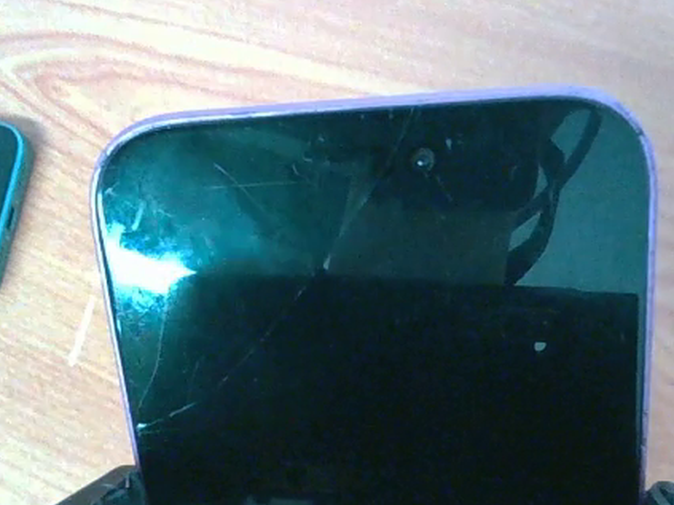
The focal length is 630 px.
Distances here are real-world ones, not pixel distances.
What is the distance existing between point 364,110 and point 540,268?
31mm

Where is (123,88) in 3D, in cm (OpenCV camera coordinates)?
(-8.1, -6.3, 24.9)

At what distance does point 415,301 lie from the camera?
0.083 meters

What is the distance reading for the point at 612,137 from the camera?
0.256 ft

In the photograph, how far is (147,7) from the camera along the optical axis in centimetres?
25.8

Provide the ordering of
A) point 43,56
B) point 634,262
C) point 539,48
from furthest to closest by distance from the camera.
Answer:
point 43,56
point 539,48
point 634,262

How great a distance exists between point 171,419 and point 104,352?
0.142m

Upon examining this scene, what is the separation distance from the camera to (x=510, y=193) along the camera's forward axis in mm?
80

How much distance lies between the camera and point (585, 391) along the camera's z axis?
0.266 feet

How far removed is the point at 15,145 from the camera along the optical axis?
0.240 metres

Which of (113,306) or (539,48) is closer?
(113,306)

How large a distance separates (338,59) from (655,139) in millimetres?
117

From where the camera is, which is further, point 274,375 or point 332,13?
point 332,13

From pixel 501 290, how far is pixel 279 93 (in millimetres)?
174

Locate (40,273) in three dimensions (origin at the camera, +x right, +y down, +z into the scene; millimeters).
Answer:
(-106, 8, 232)

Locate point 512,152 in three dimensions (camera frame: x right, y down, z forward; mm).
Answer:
(23, -13, 80)

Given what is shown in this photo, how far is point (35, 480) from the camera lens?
21.0cm

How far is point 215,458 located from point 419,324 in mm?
35

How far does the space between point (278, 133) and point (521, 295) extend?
0.126 ft

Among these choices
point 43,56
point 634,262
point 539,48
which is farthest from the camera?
point 43,56

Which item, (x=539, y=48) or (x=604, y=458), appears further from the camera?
(x=539, y=48)

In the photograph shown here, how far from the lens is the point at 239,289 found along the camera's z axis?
86 mm

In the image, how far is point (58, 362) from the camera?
0.724 feet
